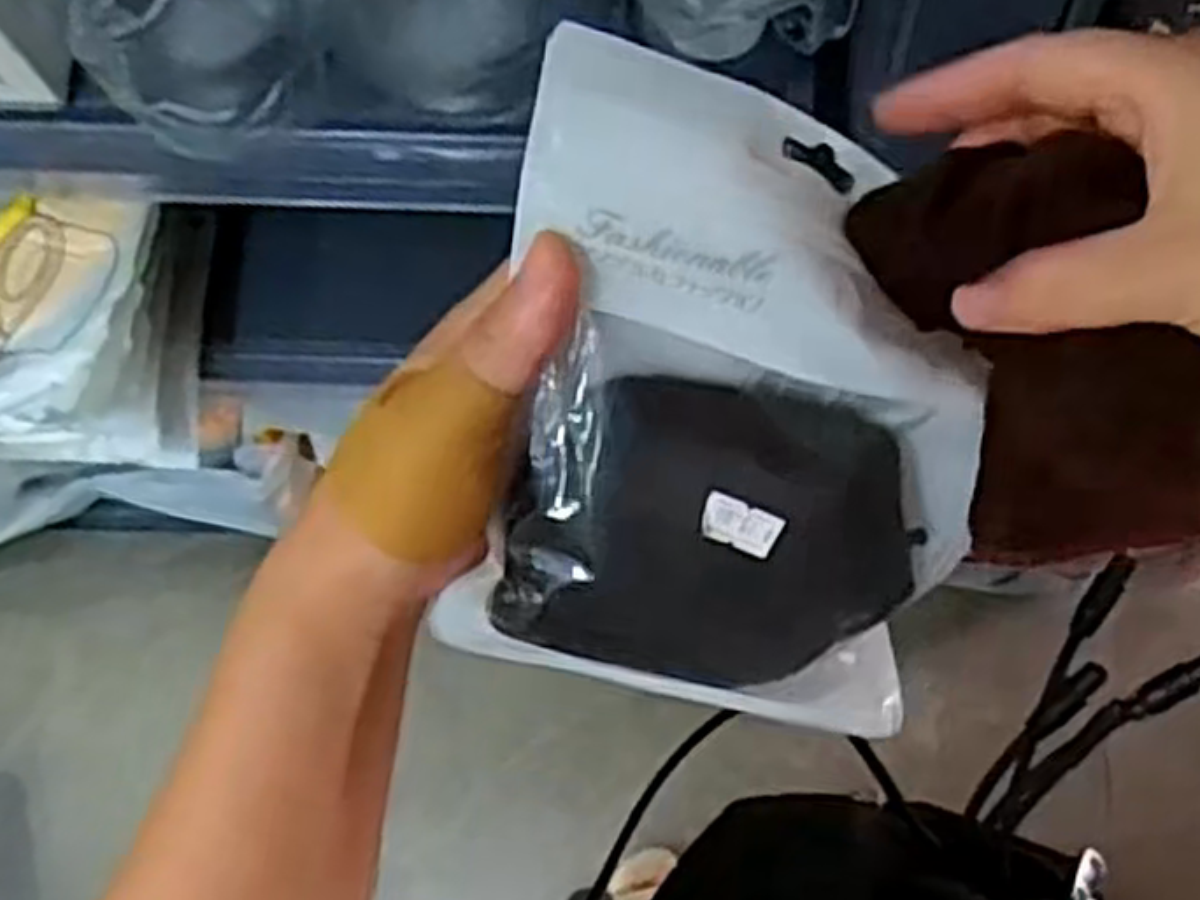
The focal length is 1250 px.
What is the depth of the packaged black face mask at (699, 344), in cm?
32.3
